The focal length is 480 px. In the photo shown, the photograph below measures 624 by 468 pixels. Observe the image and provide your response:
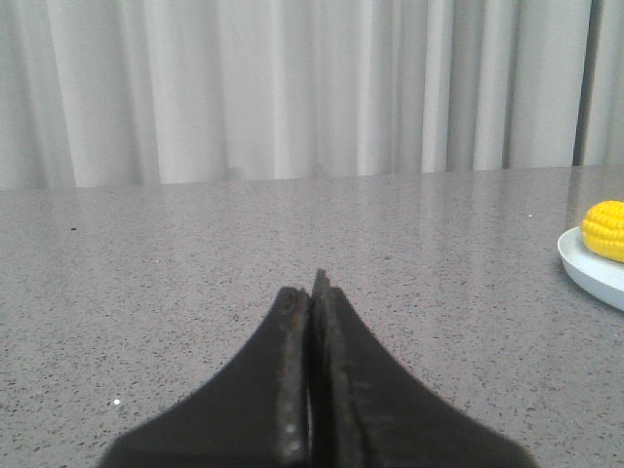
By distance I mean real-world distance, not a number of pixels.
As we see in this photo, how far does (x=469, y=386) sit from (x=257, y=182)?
526 millimetres

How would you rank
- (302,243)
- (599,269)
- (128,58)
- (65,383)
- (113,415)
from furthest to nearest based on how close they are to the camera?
(128,58)
(302,243)
(599,269)
(65,383)
(113,415)

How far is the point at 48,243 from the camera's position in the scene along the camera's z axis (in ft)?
1.67

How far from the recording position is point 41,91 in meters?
0.72

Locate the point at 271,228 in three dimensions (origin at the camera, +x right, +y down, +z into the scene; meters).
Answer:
(-0.045, 0.018, 0.524)

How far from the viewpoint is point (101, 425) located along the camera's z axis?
0.795ft

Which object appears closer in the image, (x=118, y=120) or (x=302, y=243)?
(x=302, y=243)

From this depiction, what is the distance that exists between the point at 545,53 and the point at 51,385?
76.2 cm

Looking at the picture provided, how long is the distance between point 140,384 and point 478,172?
62.4 cm

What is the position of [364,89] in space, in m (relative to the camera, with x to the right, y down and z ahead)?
(0.077, -0.185, 0.719)

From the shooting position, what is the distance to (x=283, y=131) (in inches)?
28.86

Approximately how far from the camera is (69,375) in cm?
28.3

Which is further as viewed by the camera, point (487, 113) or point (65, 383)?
point (487, 113)

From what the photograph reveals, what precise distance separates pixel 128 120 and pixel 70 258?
339 millimetres

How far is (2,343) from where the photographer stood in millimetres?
320

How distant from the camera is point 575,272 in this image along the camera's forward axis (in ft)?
1.16

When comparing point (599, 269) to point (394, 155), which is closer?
point (599, 269)

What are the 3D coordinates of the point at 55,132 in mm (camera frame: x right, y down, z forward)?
(-393, -122, 735)

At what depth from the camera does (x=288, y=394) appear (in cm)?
7.2

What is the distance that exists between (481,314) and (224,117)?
534 mm

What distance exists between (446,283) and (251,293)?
6.10 inches

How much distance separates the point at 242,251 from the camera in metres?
0.46

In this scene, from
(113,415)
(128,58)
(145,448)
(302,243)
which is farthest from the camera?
(128,58)
